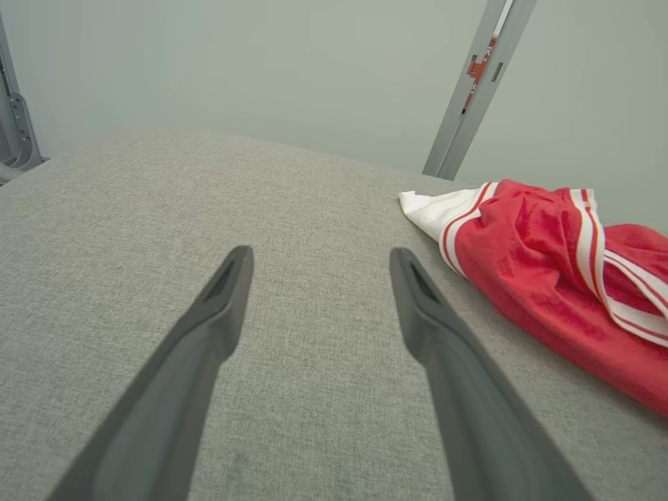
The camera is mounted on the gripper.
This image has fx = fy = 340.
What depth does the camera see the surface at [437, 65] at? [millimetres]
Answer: 647
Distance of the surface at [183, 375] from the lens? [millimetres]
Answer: 66
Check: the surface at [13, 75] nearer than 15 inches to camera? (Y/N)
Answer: N
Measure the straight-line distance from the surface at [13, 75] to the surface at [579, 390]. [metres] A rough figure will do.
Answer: 1.12
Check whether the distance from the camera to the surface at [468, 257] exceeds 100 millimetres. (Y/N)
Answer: Y
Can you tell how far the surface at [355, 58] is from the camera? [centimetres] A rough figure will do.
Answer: 65
